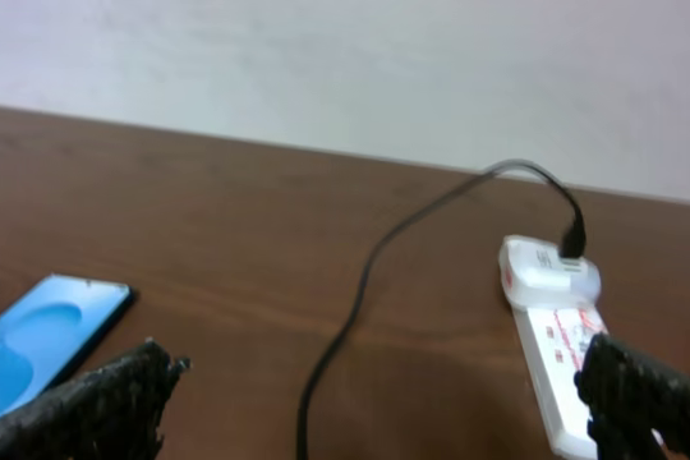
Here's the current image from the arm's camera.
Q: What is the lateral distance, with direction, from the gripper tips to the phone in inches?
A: Close to 9.0 in left.
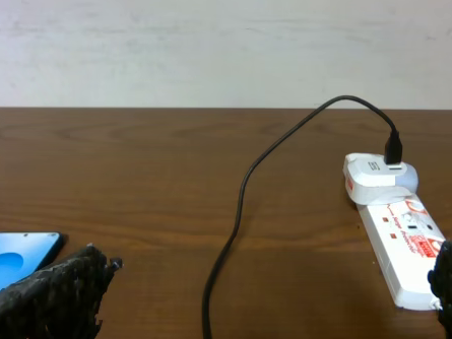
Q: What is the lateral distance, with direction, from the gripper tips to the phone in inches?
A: Close to 9.4 in left.
